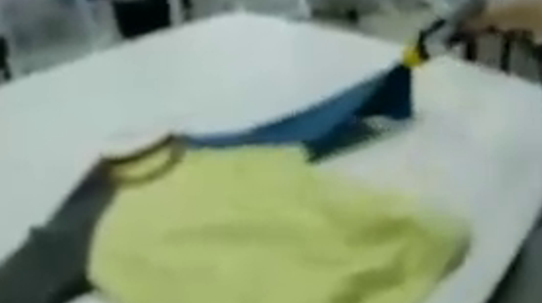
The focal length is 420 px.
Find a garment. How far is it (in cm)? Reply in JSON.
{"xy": [141, 18], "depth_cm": 214.9}
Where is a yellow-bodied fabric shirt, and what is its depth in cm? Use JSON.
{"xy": [271, 266], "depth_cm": 38.9}
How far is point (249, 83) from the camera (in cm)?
83.9
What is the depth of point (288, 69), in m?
0.89
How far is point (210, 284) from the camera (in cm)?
37.5
